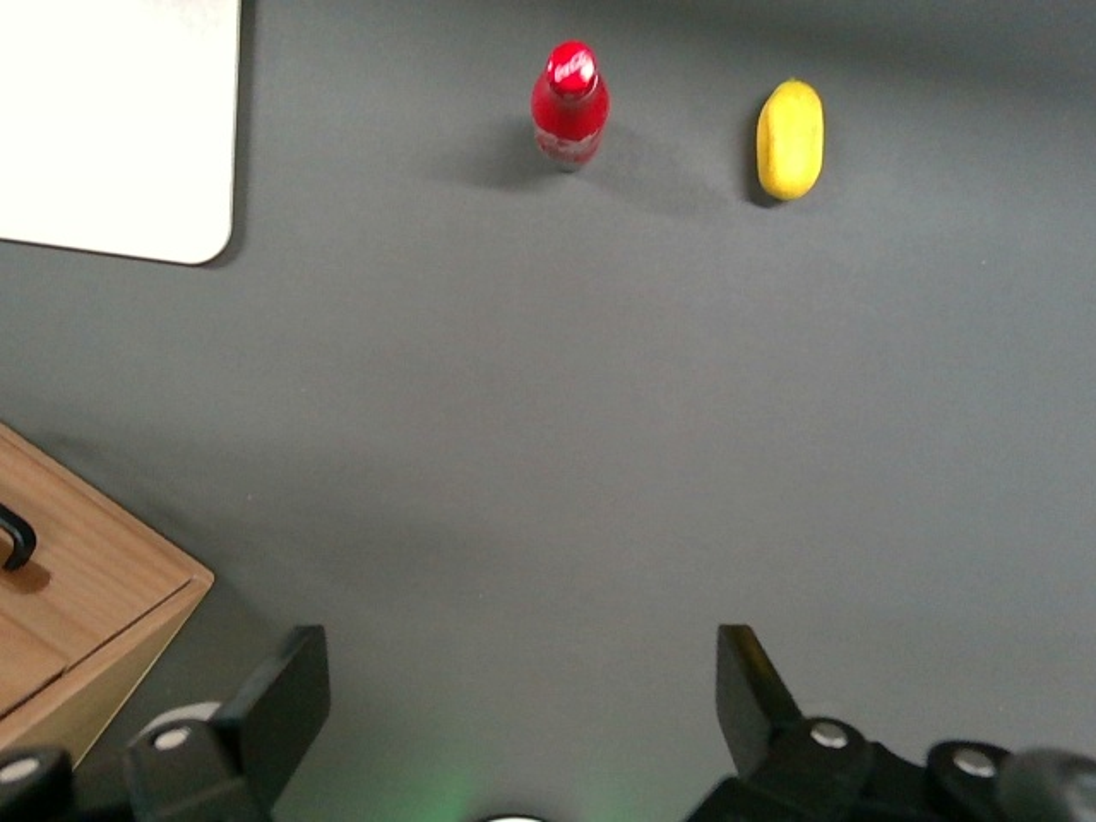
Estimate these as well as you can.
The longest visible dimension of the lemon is 89 mm.
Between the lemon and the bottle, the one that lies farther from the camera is the lemon.
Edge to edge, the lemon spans 51 mm.
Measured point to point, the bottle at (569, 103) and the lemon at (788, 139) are 195 mm apart.
